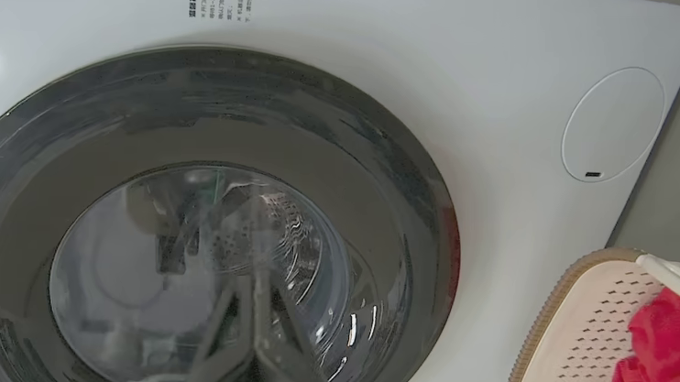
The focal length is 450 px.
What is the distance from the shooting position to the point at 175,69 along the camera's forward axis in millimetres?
325

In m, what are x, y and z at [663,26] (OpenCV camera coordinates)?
(0.309, -0.157, 0.507)

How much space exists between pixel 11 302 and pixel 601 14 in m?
0.62

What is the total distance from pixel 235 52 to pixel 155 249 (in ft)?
0.75

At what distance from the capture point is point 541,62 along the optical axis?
1.575 feet

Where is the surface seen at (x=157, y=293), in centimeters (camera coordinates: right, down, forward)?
(-20.3, 11.3, 46.8)

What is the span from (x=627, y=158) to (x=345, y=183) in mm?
327

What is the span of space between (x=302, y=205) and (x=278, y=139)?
9.7 centimetres

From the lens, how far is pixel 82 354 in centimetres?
43.4

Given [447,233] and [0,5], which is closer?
[0,5]

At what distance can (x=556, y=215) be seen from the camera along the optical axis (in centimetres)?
54.4

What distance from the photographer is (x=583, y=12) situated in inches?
18.78

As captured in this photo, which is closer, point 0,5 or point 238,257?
point 0,5

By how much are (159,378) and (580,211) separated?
0.52 m

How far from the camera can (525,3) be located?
0.46m

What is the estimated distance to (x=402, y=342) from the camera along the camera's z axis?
48.6cm

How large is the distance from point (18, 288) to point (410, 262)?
375 mm

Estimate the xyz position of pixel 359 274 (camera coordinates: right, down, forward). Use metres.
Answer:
(0.020, 0.085, 0.466)

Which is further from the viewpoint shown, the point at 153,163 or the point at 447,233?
the point at 447,233

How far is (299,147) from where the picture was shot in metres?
0.39

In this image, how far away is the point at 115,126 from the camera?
1.089 ft
